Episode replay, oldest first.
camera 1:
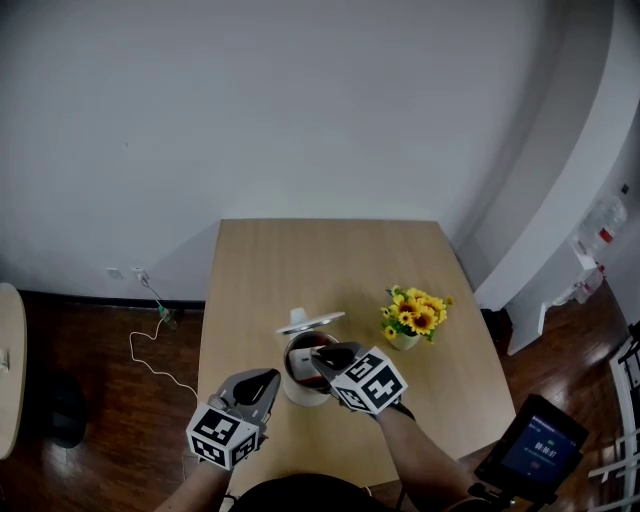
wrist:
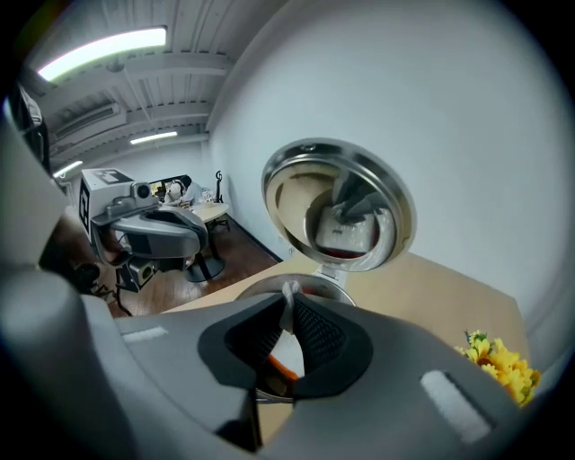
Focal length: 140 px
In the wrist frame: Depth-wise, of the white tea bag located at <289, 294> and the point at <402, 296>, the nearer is the white tea bag located at <289, 294>.
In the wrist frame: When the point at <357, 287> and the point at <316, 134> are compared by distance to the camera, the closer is the point at <357, 287>.
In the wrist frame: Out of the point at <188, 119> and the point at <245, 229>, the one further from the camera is the point at <188, 119>.
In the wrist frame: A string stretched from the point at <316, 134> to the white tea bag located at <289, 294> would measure 91 centimetres.
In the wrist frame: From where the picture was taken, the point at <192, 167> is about 392 centimetres away.
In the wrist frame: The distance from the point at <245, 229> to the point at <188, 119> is 409 centimetres.
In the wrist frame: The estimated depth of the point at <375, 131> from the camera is 48 centimetres.
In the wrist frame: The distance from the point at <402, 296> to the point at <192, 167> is 566 centimetres.
